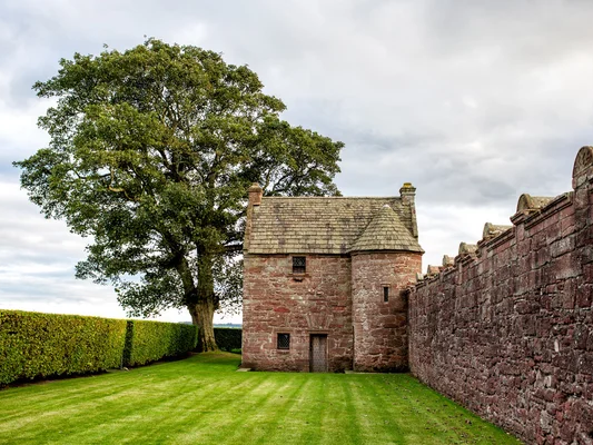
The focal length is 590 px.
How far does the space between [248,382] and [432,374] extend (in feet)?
19.6

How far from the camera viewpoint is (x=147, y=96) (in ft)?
99.1

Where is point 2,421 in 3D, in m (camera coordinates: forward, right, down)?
(11.08, -5.57, 3.76)

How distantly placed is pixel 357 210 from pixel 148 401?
1513cm

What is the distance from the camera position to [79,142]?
2635 cm

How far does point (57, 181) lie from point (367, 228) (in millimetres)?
13896

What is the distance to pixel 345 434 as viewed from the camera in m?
10.6

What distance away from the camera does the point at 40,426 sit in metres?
10.7

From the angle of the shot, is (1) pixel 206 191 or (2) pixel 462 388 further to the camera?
(1) pixel 206 191

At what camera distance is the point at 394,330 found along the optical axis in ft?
75.7

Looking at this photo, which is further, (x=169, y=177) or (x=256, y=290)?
(x=169, y=177)

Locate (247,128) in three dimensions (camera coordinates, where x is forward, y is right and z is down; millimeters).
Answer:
(30596, -2550, -4893)

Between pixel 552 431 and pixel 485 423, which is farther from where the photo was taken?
pixel 485 423

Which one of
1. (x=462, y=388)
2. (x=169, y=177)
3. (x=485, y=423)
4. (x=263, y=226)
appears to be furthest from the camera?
(x=169, y=177)

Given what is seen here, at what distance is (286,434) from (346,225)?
16.3 m

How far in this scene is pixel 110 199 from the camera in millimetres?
28998

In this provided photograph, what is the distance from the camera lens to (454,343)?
1446 centimetres

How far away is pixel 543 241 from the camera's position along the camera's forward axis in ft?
29.0

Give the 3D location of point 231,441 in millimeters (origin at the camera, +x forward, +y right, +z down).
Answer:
(9940, -1092, 3697)

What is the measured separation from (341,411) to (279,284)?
1195 cm

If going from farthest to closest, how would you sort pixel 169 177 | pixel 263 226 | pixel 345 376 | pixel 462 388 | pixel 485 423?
pixel 169 177
pixel 263 226
pixel 345 376
pixel 462 388
pixel 485 423

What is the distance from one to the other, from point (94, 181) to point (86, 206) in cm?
168

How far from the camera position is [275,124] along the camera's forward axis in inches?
1264
